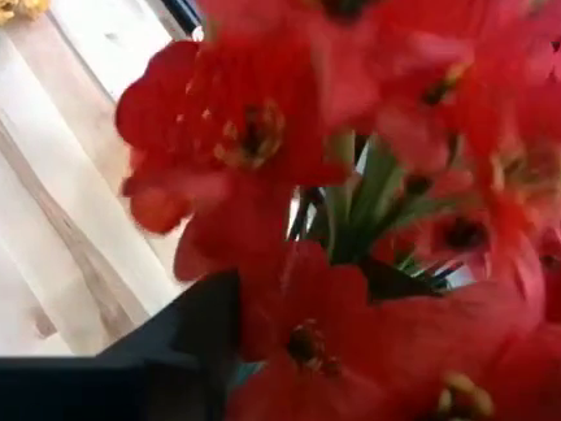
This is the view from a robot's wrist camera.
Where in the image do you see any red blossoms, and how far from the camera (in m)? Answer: x=414, y=138, 0.078 metres
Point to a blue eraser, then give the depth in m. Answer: No blue eraser in this image
